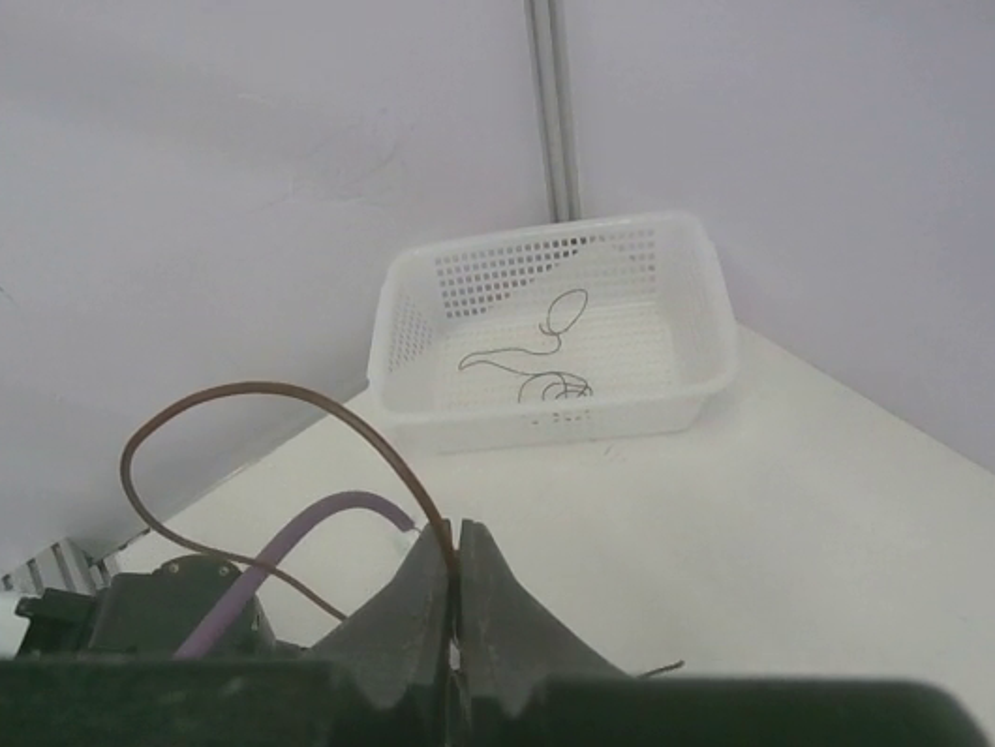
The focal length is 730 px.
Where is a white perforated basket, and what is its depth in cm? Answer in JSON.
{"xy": [579, 329], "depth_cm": 86.9}
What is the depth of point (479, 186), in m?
0.89
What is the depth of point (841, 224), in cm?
64.8
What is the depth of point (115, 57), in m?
0.59
